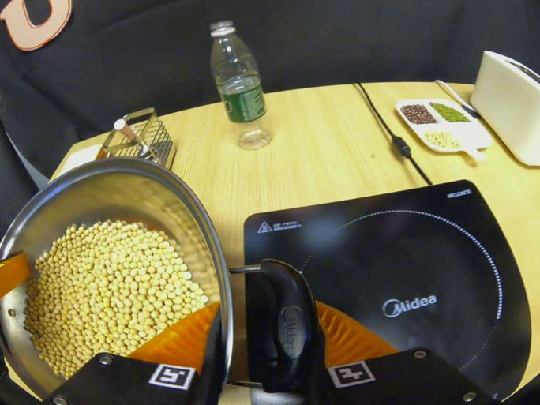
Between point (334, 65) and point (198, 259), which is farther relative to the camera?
point (334, 65)

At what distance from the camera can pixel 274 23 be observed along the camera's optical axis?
0.418 metres

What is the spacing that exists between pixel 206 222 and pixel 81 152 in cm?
51.2

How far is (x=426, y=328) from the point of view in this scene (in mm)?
154

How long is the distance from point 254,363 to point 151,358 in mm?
116

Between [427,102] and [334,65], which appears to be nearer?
[427,102]

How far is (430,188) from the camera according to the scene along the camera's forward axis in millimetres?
242

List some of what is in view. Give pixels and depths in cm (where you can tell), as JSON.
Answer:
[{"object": "bottle", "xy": [240, 86], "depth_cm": 31.5}, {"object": "cooktop", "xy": [422, 274], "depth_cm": 18.7}, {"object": "divided dish", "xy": [441, 124], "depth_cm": 35.1}, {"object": "white box", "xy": [521, 107]}, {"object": "pot", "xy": [106, 195], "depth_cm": 20.6}, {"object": "cord", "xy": [395, 140]}]

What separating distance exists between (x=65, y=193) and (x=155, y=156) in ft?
0.669

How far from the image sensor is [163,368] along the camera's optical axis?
0.064 m

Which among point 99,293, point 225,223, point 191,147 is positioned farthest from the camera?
point 191,147

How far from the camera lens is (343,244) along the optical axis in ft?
0.739

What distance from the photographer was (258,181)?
1.213ft

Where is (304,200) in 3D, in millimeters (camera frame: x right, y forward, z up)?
(46, 333, 3)

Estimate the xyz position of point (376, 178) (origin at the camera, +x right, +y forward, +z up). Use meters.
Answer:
(0.149, 0.331, 0.036)

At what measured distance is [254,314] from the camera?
19.0 cm

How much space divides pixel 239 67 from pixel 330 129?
20.1cm

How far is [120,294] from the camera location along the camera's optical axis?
0.601 feet
